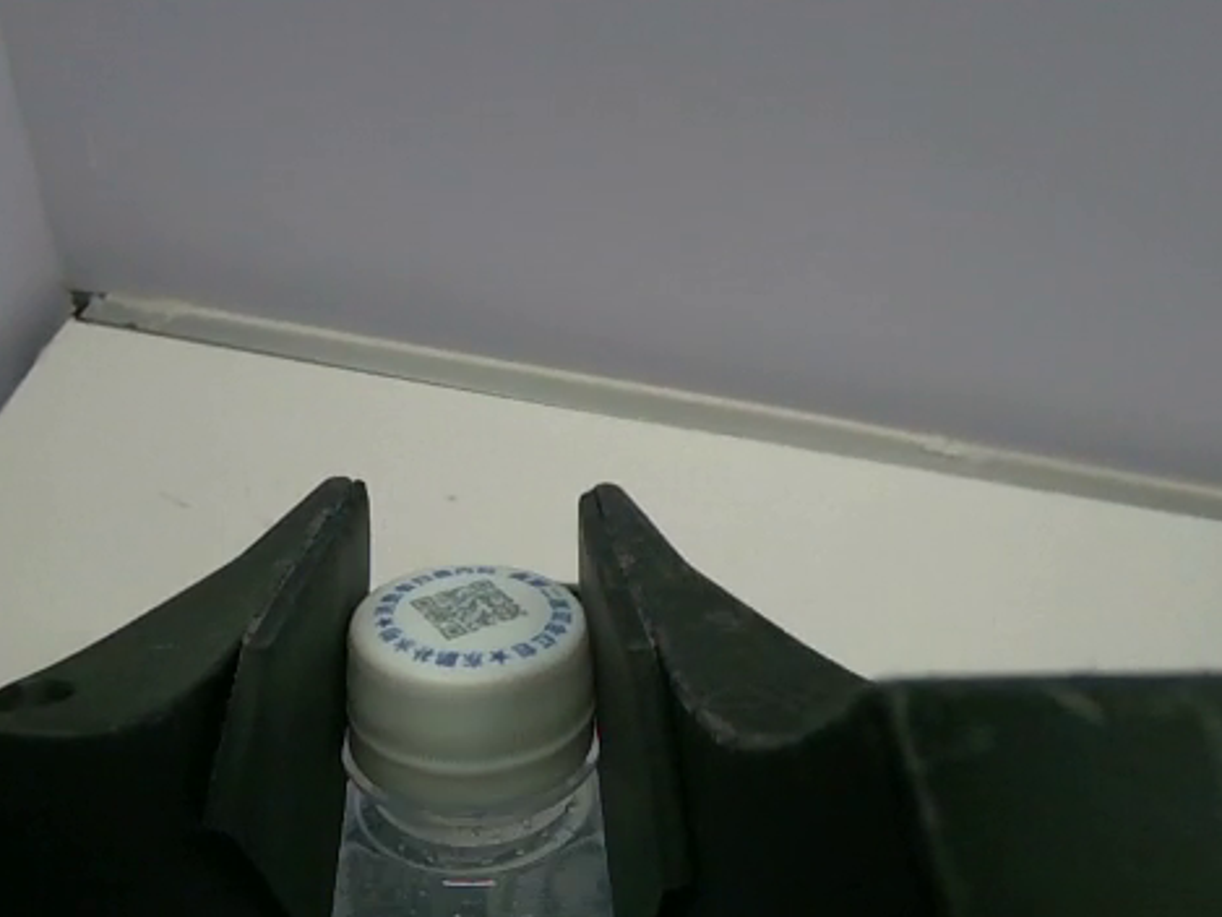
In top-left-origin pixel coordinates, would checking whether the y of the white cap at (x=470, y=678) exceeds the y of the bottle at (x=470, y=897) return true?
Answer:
No.
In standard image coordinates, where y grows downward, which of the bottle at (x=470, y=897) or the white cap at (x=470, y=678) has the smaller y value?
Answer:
The white cap.
